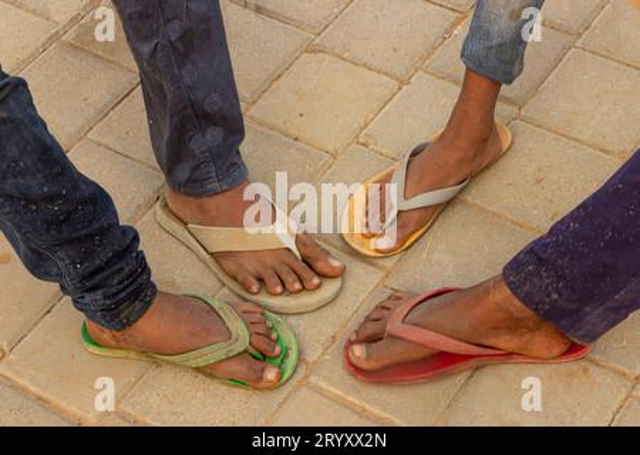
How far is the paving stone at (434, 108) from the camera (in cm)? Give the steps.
Edges: (375, 150), (508, 106)
Real size: about 31.6 cm
Size in the image = sqrt((508 - 375)^2 + (150 - 106)^2) = 140 px
Focal length: about 980 px
Depth = focal length * real size / size in the image = 980 * 31.6 / 140 = 221.2 cm
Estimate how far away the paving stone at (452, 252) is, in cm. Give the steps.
Edges: (387, 282), (535, 235)
Real size: about 31.2 cm
Size in the image = sqrt((535 - 387)^2 + (282 - 235)^2) = 155 px
Depth = focal length * real size / size in the image = 980 * 31.2 / 155 = 197.3 cm
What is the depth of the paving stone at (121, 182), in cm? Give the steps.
Edges: (82, 141), (143, 214)
Real size: about 20.7 cm
Size in the image = sqrt((143 - 82)^2 + (214 - 141)^2) = 95 px
Depth = focal length * real size / size in the image = 980 * 20.7 / 95 = 213.5 cm
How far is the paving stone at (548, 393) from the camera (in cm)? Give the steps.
Edges: (457, 395), (628, 393)
Real size: about 30.3 cm
Size in the image = sqrt((628 - 457)^2 + (395 - 393)^2) = 171 px
Depth = focal length * real size / size in the image = 980 * 30.3 / 171 = 173.6 cm
